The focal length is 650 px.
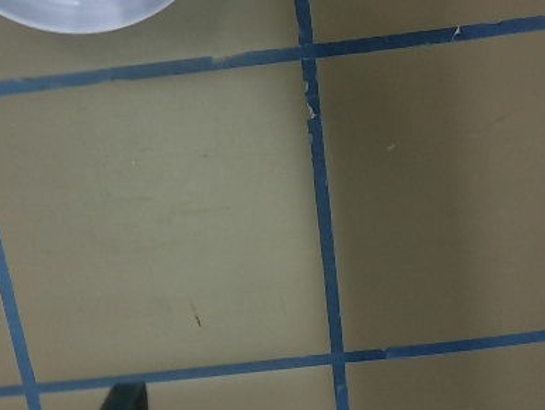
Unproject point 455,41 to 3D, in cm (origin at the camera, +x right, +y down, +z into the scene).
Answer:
(12.3, -11.0, 43.1)

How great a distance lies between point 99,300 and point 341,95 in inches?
9.39

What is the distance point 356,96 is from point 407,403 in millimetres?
252

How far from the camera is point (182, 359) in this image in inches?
20.45

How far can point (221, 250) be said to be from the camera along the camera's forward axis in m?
0.487

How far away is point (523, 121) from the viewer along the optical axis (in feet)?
1.472

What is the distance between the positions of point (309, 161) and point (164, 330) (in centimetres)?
17.4

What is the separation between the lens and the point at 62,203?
477 millimetres

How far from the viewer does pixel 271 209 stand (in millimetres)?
475

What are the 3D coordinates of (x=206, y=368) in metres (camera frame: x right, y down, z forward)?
(-0.051, 0.127, 0.521)

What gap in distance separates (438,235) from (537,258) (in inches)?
3.02

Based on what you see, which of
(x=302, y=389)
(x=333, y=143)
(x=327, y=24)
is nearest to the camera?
(x=327, y=24)

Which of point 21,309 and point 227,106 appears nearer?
point 227,106

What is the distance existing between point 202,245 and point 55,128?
5.22 inches

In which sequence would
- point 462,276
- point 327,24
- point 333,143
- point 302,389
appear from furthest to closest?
point 302,389 → point 462,276 → point 333,143 → point 327,24

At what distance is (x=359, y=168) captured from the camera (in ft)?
1.519

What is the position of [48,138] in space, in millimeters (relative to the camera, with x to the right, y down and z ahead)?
(-157, -47, 460)

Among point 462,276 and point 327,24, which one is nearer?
point 327,24

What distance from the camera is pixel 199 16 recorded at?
43.0cm

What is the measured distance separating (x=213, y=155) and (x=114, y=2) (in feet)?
0.400

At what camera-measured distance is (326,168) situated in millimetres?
464

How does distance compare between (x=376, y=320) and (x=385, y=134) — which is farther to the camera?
(x=376, y=320)

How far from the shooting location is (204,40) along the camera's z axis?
0.435 meters
